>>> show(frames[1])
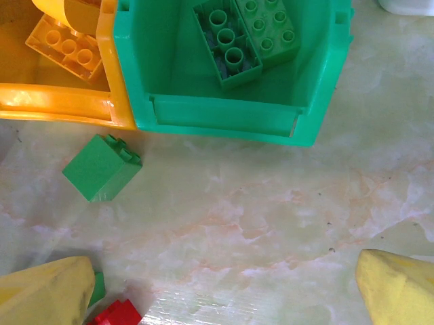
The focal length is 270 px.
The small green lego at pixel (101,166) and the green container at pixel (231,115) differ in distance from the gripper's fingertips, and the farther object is the small green lego.
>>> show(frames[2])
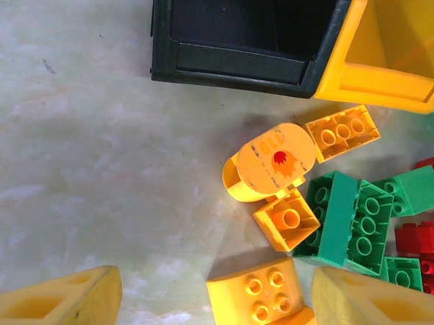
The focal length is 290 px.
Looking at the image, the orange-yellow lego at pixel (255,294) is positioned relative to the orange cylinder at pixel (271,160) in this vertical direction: down.
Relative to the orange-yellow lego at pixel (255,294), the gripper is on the left.
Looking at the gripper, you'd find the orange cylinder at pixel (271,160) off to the right in this shot.
